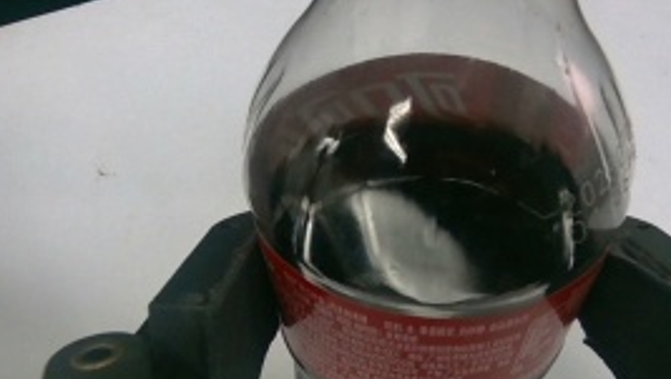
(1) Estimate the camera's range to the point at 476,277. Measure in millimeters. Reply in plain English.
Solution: About 67 mm from the camera.
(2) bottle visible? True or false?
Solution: True
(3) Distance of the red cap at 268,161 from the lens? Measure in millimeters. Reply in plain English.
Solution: I don't see a red cap.
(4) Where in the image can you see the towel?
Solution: I can't tell, because I don't see any towel.
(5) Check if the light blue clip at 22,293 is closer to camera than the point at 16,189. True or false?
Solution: The camera can't see the light blue clip from here.
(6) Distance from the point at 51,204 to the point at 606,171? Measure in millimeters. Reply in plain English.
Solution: Somewhere around 272 mm.
